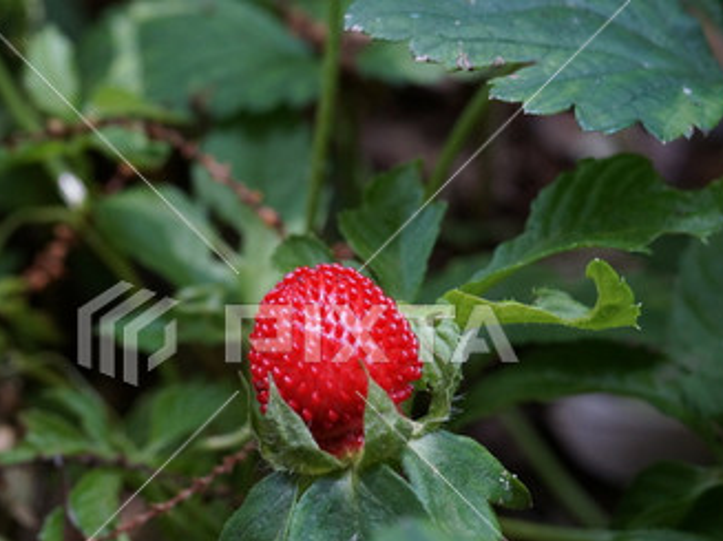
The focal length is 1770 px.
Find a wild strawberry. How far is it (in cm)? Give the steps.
Position in the image: (330, 349)
Edge pixels: (301, 268), (361, 444)
Span in pixels = sqrt((361 - 301)^2 + (444 - 268)^2) = 186 px
Real span: about 1.4 cm
Depth = focal length * real span / span in pixels = 1770 * 1.4 / 186 = 13.3 cm
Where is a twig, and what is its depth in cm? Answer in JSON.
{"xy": [122, 122], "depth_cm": 18.2}
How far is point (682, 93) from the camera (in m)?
0.14
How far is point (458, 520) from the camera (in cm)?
12.5
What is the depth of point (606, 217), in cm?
14.7
